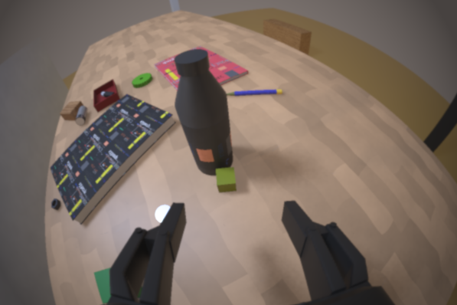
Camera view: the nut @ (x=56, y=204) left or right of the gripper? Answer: In this image, the nut @ (x=56, y=204) sits on the gripper's left.
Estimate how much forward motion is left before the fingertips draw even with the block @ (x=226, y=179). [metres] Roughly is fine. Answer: Ignoring sideways offset, the block @ (x=226, y=179) is ahead of the fingertips along the gripper's axis by 0.09 m.
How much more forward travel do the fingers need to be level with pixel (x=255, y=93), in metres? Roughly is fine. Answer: In the pointing direction, the distance still to close between the jaws and pixel (x=255, y=93) is 0.24 m.
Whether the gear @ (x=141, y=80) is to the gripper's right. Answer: no
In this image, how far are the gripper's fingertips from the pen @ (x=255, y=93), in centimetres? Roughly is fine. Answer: The gap between the jaw tips and the pen @ (x=255, y=93) is about 27 cm.
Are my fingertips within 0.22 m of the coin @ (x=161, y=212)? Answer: yes
